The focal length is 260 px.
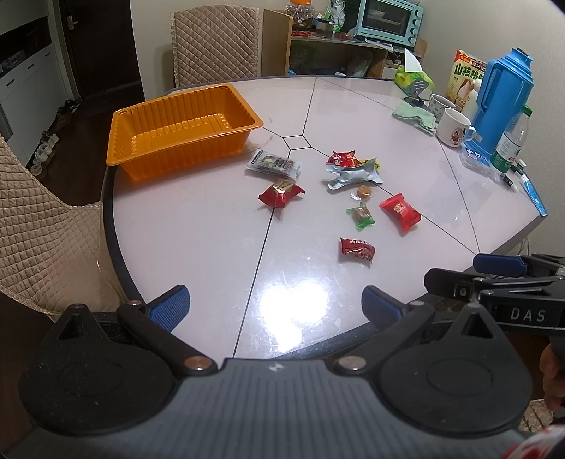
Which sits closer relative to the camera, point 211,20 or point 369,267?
point 369,267

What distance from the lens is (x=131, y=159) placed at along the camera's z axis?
36.3 centimetres

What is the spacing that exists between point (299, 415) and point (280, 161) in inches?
16.57

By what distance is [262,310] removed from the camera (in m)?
0.304

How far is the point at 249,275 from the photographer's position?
333 millimetres

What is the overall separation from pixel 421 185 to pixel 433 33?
135.6 cm

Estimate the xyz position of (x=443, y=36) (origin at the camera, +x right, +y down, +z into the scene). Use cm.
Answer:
(95.7, -106.4, 97.9)

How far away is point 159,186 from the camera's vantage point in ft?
1.383

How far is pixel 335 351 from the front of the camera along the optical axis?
0.273 meters

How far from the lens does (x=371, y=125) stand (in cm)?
59.7

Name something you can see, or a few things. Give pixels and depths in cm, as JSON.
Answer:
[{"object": "orange tray", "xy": [134, 155], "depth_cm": 36.8}, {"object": "green candy", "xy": [360, 216], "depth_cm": 38.6}, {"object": "silver wrapper", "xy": [353, 172], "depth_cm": 43.4}, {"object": "grey packet", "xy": [274, 164], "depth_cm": 43.3}, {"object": "dark red candy", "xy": [357, 249], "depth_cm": 35.0}, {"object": "caramel cube", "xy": [363, 191], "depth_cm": 42.2}]

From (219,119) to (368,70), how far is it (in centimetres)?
124.2

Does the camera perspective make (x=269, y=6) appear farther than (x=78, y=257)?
Yes

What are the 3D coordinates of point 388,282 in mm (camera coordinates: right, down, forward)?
(156, 83, 335)

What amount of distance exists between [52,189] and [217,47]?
1.536 meters

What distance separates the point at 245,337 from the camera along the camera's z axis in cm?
28.2

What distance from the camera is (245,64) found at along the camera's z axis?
1.188 meters

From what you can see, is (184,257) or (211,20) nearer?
(184,257)
